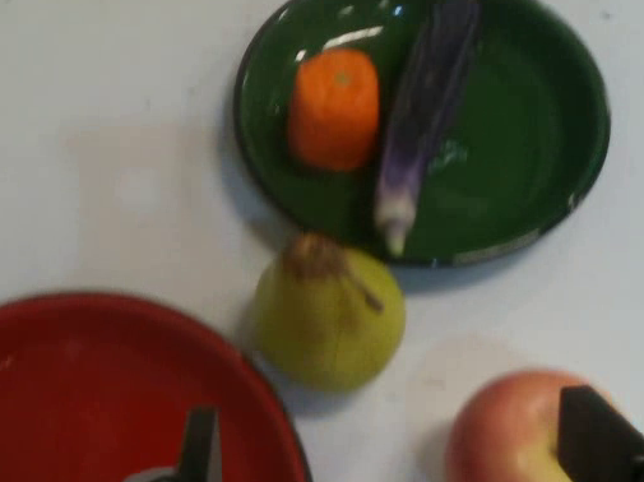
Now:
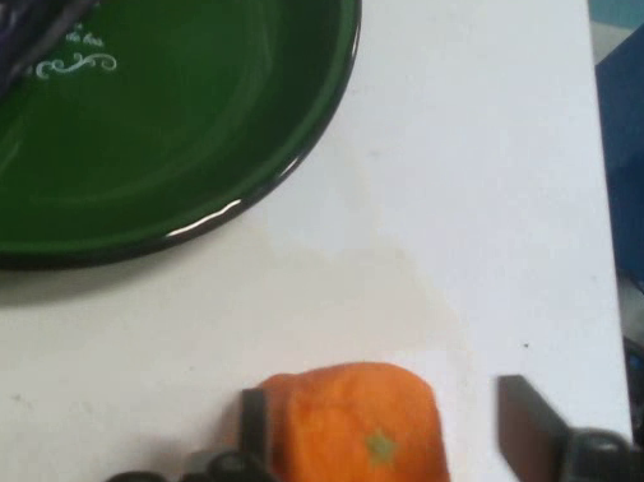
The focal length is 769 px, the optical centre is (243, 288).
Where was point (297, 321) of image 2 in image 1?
[613, 271]
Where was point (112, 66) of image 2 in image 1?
[464, 158]
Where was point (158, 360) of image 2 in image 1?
[540, 303]
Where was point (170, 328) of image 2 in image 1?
[541, 286]
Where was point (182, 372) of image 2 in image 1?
[556, 308]
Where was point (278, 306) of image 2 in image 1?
[599, 264]
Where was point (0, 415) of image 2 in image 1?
[467, 342]
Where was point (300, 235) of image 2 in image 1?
[599, 223]
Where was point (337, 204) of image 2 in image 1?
[616, 201]
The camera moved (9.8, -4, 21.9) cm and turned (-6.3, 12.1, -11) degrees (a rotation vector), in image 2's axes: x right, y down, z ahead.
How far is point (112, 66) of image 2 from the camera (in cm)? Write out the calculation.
Same point in image 1: (464, 158)
Lens distortion: small
Without the rotation = (464, 158) rotated by (6.3, -12.1, 11) degrees = (328, 105)
Parallax in x = 328 - 112 = 216 px
Pixels from centre = 328 - 243 = 85 px
Depth = (focal length · move right - pixels from centre · move ahead) / parallax = (769 · 9.8 - 85 · 21.9) / 216 = (7536.2 - 1861.5) / 216 = 5674.7 / 216 = 26.3 cm
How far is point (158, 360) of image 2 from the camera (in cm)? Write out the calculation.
Same point in image 1: (540, 303)
Lens distortion: small
Without the rotation = (540, 303) rotated by (6.3, -12.1, 11) degrees = (366, 258)
Parallax in x = 366 - 158 = 208 px
Pixels from centre = 366 - 243 = 123 px
Depth = (focal length · move right - pixels from centre · move ahead) / parallax = (769 · 9.8 - 123 · 21.9) / 208 = (7536.2 - 2693.7) / 208 = 4842.5 / 208 = 23.3 cm
